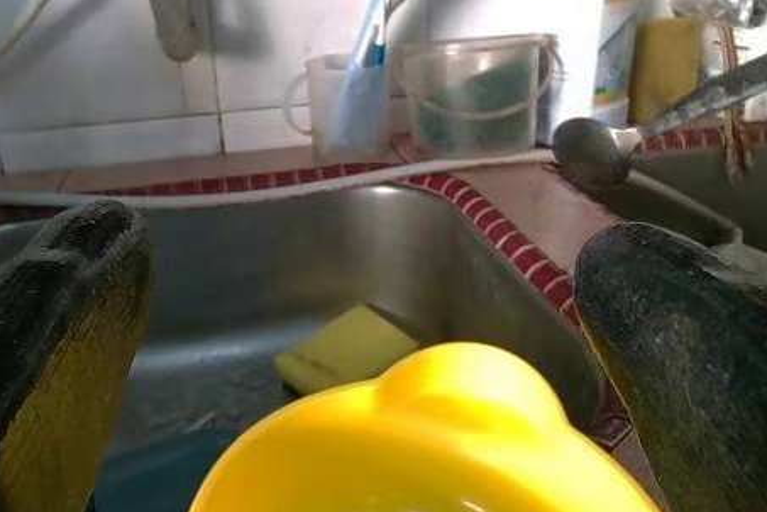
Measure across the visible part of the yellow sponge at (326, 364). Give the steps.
Physical size ≈ 9.8 cm
Endpoints: (292, 387), (391, 324)
Apparent size = √((391 − 292)² + (387 − 324)²) = 117 px
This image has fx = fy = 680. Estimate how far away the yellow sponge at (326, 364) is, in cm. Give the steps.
Distance = focal length × physical size ÷ apparent size = 680 × 9.8 ÷ 117 = 57.0 cm
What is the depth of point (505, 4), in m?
0.62
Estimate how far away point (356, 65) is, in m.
0.55
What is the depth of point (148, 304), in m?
0.10
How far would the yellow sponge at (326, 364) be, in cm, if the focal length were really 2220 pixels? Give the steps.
Distance = focal length × physical size ÷ apparent size = 2220 × 9.8 ÷ 117 = 185.9 cm
